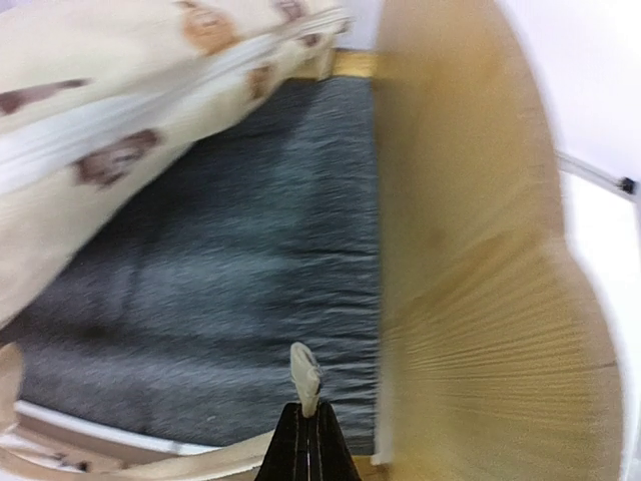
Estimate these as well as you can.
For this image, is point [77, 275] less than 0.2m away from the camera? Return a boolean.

false

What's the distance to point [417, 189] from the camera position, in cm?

16.6cm

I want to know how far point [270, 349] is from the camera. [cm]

22.6cm

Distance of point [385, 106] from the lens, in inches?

9.8in

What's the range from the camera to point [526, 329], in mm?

70mm

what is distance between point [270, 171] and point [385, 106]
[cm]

10.7cm

